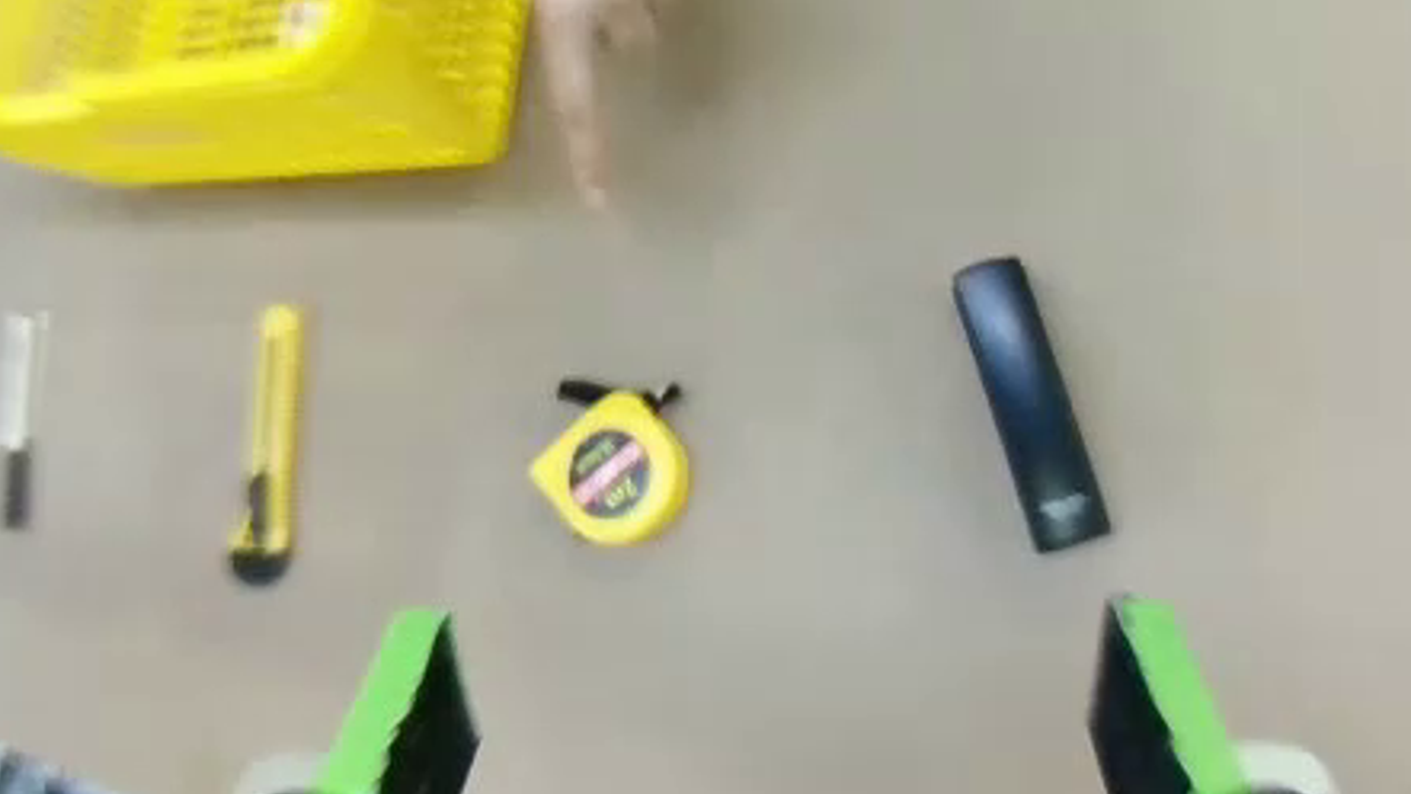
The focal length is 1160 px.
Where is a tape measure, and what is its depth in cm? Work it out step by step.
Location: (612, 478)
Opposite edges: (568, 524), (668, 429)
Size in pixels = sqrt((668 - 568)^2 + (524 - 429)^2) = 138 px
True size ≈ 6.1 cm
Distance from the camera = focal length * true size / size in pixels = 1160 * 6.1 / 138 = 51.3 cm
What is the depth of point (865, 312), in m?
0.51
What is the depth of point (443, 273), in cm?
56.7
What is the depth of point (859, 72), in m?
0.54
